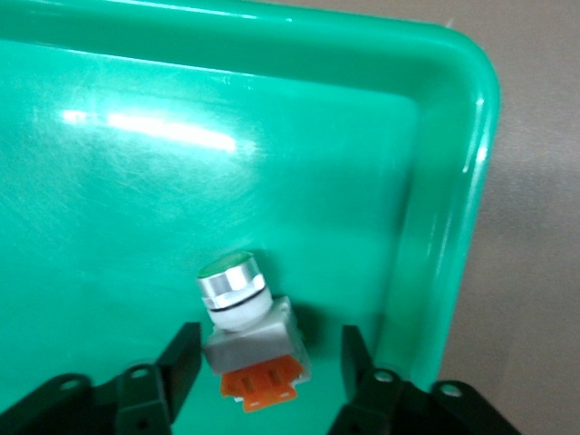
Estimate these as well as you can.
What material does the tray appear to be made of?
Glossy plastic.
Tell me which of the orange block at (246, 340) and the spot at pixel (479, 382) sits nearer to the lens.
Looks like the orange block at (246, 340).
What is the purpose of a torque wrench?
A torque wrench is used to tighten a fastener to a specified torque.
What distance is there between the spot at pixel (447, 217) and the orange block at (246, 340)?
94 mm
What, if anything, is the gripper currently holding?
The gripper does not appear to be holding anything.
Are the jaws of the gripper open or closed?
The jaws of the gripper are open.
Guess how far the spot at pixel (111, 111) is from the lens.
Around 159 mm.
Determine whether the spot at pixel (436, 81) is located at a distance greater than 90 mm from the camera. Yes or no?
yes
